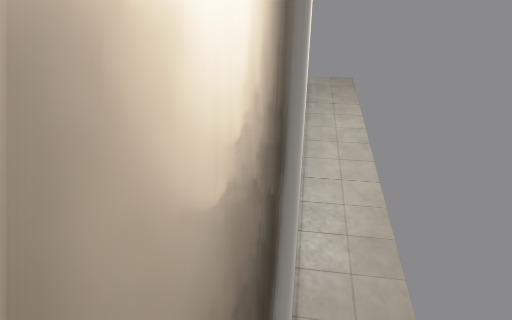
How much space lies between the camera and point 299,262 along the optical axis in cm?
192.3

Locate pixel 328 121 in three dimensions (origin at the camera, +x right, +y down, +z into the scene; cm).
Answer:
(77.7, -41.3, 342.1)

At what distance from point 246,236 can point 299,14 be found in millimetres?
504

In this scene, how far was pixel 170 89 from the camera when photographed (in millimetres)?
192

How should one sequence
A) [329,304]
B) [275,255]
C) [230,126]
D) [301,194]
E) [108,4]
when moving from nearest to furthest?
[108,4], [230,126], [275,255], [329,304], [301,194]

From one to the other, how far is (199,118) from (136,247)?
0.115m

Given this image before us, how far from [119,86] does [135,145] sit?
30 mm

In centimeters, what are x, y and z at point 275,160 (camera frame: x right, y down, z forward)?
(5.9, 0.2, 96.7)

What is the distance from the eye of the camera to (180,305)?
0.763 ft

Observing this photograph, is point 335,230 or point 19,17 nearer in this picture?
point 19,17

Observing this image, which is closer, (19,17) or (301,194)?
(19,17)

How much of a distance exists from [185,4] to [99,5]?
0.307ft

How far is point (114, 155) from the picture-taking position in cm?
13.9

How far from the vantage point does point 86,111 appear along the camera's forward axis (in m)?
0.120

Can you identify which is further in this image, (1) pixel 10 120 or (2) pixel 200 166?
(2) pixel 200 166

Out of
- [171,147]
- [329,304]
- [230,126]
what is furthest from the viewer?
[329,304]

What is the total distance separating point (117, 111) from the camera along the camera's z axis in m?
0.139

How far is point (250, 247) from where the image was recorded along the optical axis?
564 mm

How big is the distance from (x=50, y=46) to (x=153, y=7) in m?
0.078

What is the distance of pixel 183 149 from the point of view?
0.718ft

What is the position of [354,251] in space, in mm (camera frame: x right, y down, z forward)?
(611, 567, 1979)

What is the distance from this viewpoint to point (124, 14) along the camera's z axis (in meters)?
0.140

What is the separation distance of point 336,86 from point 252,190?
398.4 cm
